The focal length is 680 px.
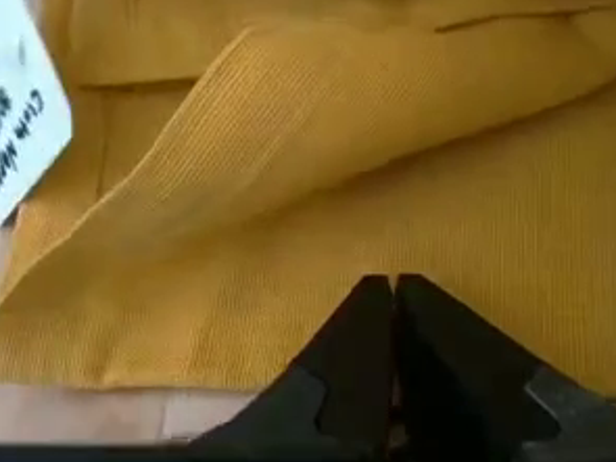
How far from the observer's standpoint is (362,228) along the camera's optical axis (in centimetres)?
11.0

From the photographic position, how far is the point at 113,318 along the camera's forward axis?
114 mm

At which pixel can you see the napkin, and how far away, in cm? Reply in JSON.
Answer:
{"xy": [531, 253], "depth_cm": 10.2}

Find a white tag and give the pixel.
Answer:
(3, 113)

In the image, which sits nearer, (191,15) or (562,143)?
(562,143)

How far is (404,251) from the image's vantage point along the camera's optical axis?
10.8 centimetres

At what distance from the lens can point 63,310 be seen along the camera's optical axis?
116mm

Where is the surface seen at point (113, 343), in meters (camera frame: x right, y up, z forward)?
(-0.032, -0.018, 0.113)

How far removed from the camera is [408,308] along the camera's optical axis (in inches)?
3.59

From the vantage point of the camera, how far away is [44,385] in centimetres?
11.3

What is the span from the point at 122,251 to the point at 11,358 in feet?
0.09

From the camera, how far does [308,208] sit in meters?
0.11

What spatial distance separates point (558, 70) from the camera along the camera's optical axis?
0.345 ft

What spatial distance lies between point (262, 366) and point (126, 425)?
0.080ft

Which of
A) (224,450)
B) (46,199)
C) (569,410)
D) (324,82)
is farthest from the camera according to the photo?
(46,199)

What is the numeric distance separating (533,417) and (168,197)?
6.2 cm

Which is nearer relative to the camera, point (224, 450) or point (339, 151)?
point (224, 450)

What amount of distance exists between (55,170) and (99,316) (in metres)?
0.03

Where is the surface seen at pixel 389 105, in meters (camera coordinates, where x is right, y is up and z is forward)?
(0.012, 0.019, 0.099)
